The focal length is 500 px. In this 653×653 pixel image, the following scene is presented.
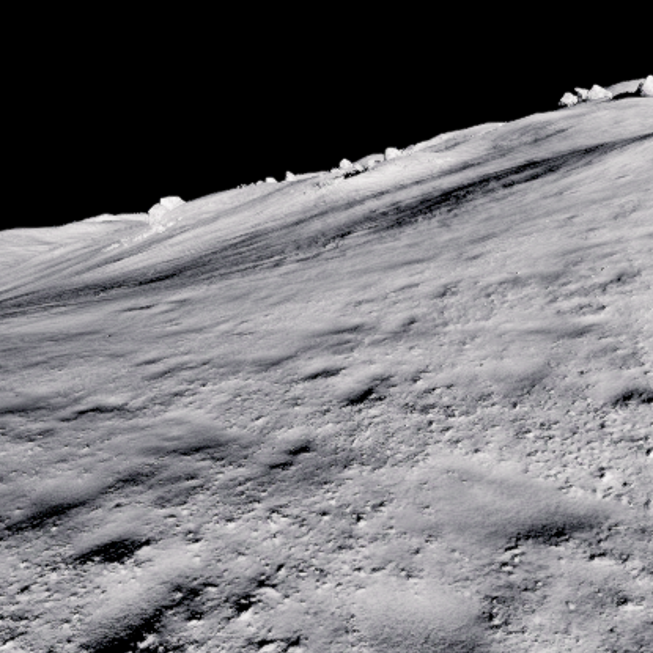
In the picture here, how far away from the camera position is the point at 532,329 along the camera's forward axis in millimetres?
8351

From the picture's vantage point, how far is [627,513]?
15.6 ft

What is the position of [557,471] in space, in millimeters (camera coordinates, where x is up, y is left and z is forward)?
(-1383, -2266, 5352)

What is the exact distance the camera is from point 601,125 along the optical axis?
148 ft

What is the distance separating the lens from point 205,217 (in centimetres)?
5509

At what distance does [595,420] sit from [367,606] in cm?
340

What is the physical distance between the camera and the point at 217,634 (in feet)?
12.9

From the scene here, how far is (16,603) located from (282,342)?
20.4ft

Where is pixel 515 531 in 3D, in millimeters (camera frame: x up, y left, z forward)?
(-1708, -1599, 4684)

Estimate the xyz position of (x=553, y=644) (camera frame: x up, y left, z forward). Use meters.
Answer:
(-2.03, -1.46, 3.67)

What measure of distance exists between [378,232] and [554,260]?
9.24 m

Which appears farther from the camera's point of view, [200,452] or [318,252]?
[318,252]

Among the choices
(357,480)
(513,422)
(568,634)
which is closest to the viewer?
(568,634)

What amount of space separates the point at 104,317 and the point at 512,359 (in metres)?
12.8

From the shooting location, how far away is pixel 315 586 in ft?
14.1

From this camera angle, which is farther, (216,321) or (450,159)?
(450,159)

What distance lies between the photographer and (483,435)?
6.05 metres

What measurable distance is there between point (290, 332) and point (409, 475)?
17.5 feet

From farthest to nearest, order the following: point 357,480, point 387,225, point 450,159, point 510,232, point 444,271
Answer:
point 450,159, point 387,225, point 510,232, point 444,271, point 357,480

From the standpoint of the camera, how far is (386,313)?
33.8 ft

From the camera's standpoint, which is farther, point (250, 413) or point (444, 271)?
point (444, 271)

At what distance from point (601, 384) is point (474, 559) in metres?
3.24

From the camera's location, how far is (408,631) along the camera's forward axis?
12.6ft
